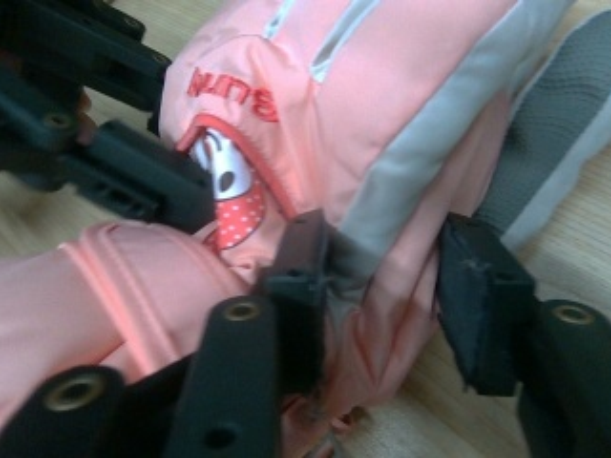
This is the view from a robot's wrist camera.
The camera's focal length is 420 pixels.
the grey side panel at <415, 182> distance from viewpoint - 8.0cm
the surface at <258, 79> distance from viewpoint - 10.2cm
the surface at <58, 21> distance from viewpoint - 13.7cm
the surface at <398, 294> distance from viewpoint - 8.8cm
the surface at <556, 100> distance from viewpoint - 10.5cm
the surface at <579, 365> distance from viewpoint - 5.4cm
